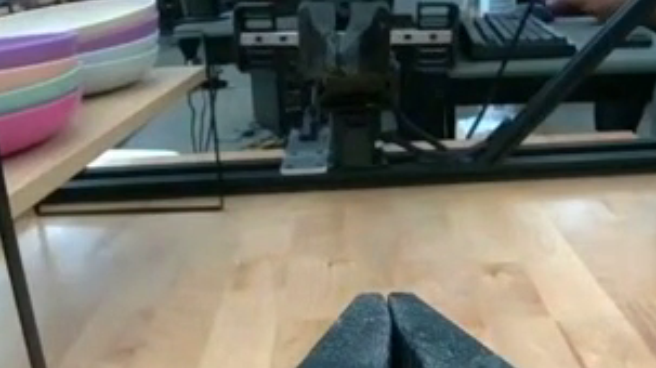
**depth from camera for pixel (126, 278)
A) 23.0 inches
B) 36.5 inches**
A)

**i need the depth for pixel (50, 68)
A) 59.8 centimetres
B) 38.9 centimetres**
B)

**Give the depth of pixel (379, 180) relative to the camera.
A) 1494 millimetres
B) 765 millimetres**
B)

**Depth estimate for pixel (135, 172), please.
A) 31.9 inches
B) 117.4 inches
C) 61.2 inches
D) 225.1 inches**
A)

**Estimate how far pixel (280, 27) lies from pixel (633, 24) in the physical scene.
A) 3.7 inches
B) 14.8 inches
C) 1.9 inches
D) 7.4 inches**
B)

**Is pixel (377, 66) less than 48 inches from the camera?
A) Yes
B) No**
A)

